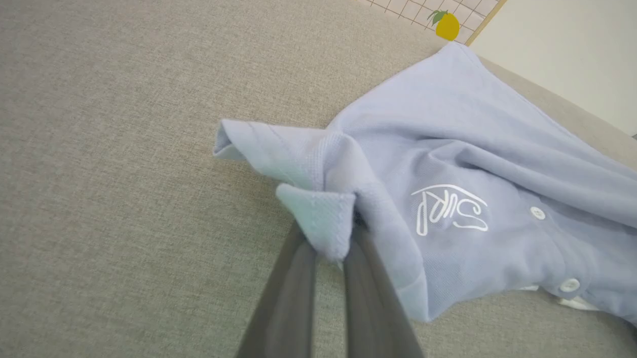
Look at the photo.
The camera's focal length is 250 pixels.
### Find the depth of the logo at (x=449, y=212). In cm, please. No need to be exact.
Roughly 16cm.

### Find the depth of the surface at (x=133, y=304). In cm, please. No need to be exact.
Roughly 12cm.

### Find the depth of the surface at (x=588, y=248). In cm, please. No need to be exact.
Roughly 18cm.

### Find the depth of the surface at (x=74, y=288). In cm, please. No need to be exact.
Roughly 12cm.

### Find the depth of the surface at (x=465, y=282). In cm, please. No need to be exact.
Roughly 14cm.

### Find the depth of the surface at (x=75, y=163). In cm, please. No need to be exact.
Roughly 14cm.

